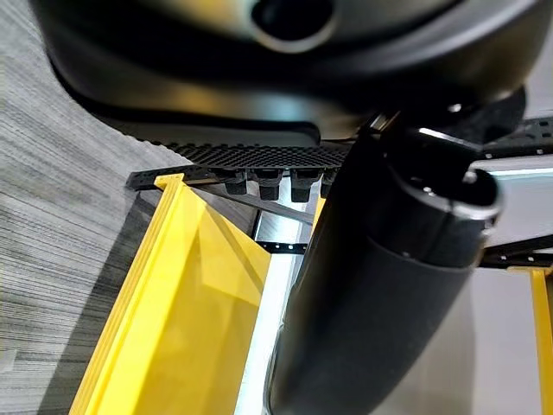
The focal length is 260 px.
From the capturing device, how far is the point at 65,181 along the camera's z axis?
544 millimetres

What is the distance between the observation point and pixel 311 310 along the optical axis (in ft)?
0.226

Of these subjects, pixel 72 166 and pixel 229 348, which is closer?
pixel 72 166

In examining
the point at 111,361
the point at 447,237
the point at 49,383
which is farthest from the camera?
the point at 49,383

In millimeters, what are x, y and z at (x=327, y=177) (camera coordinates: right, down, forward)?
(21, -23, 142)

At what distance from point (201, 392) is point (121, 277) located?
0.340m

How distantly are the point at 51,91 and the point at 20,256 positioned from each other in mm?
327

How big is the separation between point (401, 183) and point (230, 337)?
2.494 feet

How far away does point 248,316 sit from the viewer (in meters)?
0.782

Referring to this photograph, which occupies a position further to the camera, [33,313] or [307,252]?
[33,313]

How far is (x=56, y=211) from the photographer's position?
1.757 feet

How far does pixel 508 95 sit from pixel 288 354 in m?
0.081

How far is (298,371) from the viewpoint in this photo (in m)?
0.077

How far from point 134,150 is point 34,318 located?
0.414 metres

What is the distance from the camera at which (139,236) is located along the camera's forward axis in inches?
27.07

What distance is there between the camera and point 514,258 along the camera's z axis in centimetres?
51.6

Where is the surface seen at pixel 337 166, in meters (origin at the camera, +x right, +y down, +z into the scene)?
(0.018, -0.020, 0.097)

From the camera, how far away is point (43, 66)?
1.631 feet

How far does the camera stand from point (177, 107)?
57 mm

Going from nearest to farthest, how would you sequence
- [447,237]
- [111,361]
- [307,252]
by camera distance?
[447,237], [307,252], [111,361]

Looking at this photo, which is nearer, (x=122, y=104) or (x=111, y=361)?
(x=122, y=104)

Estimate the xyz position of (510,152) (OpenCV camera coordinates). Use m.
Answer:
(0.303, -0.092, 0.354)

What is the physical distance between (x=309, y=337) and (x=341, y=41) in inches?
2.64
